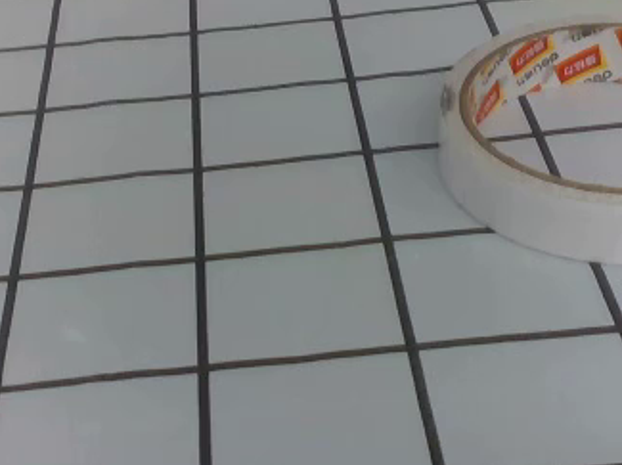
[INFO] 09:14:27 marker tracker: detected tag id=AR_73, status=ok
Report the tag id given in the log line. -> The tag id is AR_73.
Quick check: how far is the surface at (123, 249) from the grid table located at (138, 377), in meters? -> 0.054 meters
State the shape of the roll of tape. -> It is ring-shaped, with a round opening in the middle.
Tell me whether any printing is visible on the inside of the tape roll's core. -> Yes, there is printing on the inside of the core.
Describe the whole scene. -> A roll of tape lies on a pale surface marked with a grid of dark lines. The roll is partly cut off by the right edge of the photo, and its inner core is printed with red, orange and white branding. The rest of the surface is empty.
